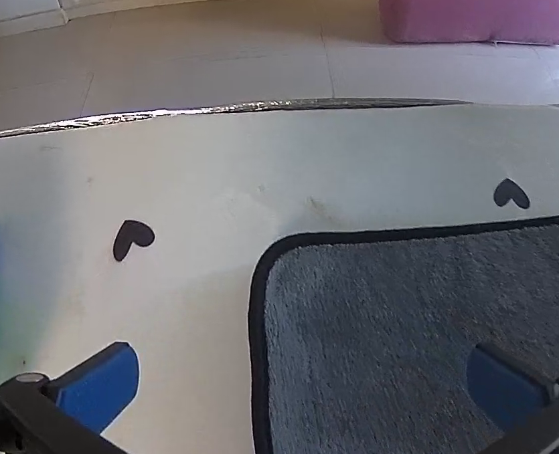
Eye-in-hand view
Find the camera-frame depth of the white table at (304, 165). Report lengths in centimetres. 34
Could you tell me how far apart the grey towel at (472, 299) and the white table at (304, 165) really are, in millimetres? 142
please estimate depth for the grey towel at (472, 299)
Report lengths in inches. 11
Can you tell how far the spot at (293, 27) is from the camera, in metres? 1.64
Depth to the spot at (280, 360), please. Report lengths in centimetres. 24
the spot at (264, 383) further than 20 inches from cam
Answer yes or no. no
